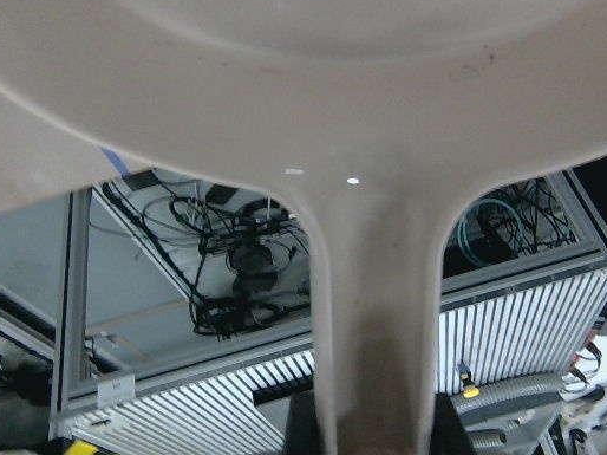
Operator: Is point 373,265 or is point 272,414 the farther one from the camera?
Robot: Point 272,414.
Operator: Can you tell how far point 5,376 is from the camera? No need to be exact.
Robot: About 231 centimeters.
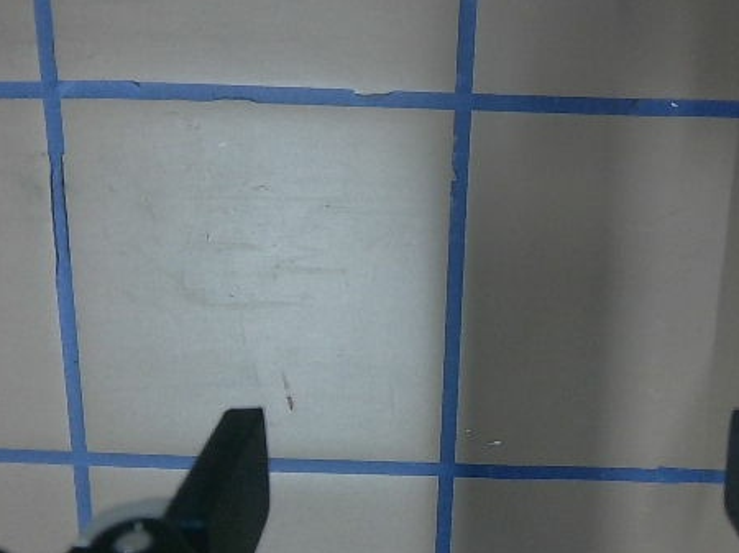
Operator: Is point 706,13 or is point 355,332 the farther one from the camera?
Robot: Point 355,332.
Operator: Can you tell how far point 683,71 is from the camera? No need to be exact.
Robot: About 42 centimeters.
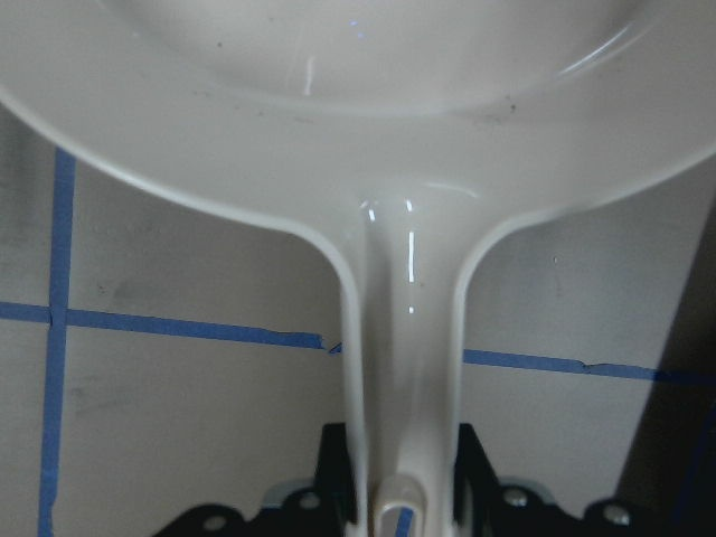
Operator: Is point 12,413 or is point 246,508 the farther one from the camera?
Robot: Point 246,508.
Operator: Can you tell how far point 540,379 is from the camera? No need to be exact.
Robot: About 37 centimeters.
